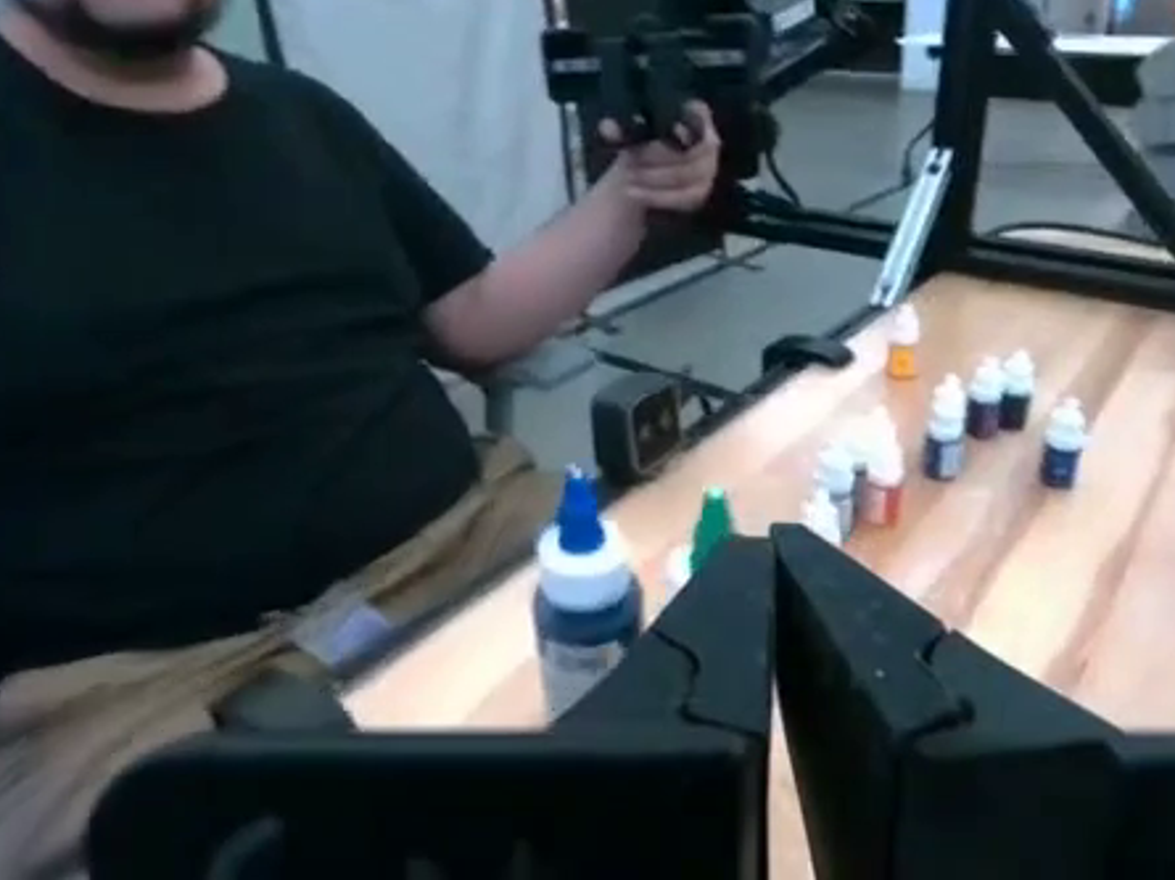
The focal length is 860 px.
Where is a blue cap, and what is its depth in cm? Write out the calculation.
Location: (579, 508)
Opposite edges: (570, 471), (584, 552)
Apparent size = √((584 - 570)² + (552 - 471)²) = 82 px
Actual size ≈ 2.5 cm
Distance from the camera = focal length × actual size / apparent size = 860 × 2.5 / 82 = 26.2 cm
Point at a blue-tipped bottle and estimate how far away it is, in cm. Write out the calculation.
Location: (590, 587)
Opposite edges: (537, 593), (640, 593)
Apparent size = 640 - 537 = 103 px
Actual size ≈ 3.1 cm
Distance from the camera = focal length × actual size / apparent size = 860 × 3.1 / 103 = 25.9 cm
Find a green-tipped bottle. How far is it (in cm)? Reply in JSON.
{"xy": [714, 513], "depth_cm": 23.8}
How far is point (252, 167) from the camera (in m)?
0.673
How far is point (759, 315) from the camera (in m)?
2.860
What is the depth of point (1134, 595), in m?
0.376
